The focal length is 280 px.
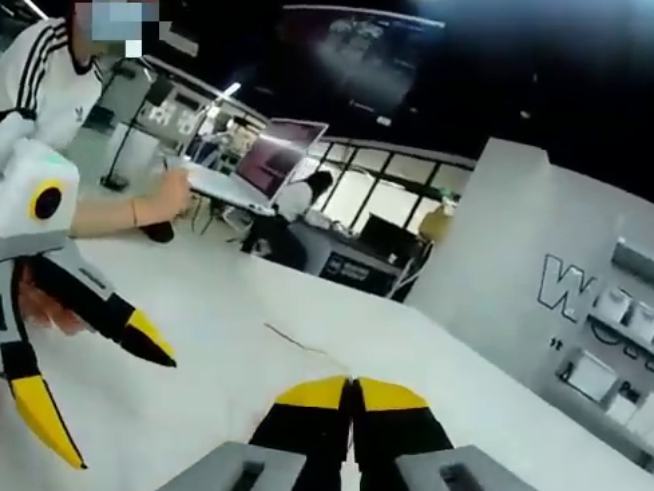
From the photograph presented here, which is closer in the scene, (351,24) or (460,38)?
(351,24)

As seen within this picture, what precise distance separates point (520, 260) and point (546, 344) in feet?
2.779

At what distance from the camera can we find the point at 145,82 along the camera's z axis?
390.7cm

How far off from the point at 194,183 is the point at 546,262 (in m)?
2.773

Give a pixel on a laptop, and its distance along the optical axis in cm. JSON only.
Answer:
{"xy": [281, 162], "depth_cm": 68.8}

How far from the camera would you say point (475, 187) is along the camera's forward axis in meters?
2.688

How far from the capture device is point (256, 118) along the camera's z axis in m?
5.555

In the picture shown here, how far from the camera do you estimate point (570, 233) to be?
192.7 cm

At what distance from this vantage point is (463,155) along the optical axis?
141.81 inches

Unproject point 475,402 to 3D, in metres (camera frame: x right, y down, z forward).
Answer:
(0.314, 0.339, 0.480)

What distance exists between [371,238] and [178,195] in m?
3.763

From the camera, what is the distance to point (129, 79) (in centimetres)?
369.1

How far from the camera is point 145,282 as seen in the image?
33.4 centimetres

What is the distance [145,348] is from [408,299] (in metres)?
2.962

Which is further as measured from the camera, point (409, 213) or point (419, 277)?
point (409, 213)

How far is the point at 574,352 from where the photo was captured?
1.513 metres

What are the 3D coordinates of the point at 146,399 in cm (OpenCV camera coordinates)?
(-15.3, 12.6, 17.4)

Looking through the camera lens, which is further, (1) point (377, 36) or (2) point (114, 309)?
(1) point (377, 36)
